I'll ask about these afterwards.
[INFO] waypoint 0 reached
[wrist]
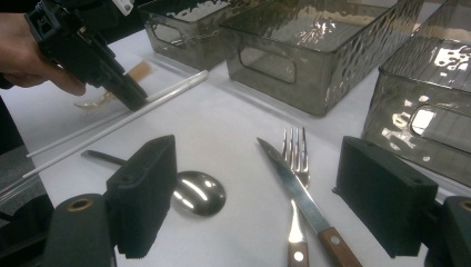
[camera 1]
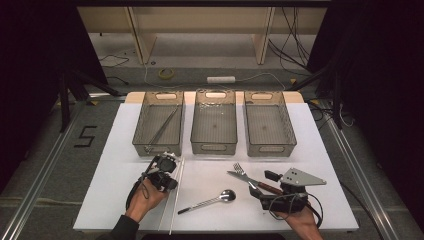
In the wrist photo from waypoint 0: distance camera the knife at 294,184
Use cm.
The depth is 20.2 cm.
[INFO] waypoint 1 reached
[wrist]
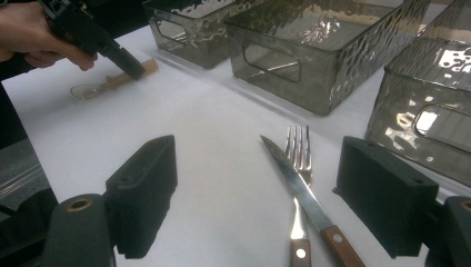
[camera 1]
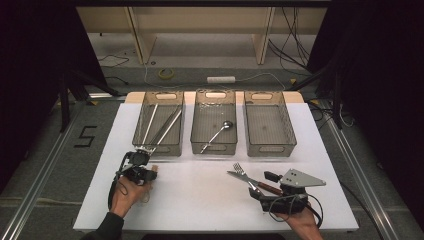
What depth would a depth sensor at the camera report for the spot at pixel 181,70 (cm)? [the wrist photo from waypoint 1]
Somewhere near 37.7 cm.
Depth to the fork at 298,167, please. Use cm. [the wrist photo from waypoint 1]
About 21.9 cm.
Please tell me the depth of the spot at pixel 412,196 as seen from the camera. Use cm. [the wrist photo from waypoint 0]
About 6.7 cm from the camera.
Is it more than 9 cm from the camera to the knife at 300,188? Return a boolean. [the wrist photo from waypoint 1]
True
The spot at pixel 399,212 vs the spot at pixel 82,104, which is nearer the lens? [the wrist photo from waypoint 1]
Going with the spot at pixel 399,212.
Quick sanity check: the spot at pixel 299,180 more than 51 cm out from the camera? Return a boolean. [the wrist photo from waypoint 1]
False
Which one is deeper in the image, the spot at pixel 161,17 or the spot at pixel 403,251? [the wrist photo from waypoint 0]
That's the spot at pixel 161,17.
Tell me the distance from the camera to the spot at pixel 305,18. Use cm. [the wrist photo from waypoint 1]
Around 40.5 cm.
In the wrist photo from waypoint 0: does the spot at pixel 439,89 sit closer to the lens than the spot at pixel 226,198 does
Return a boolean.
True
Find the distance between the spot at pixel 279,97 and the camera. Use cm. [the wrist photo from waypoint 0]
I'd estimate 28.8 cm.
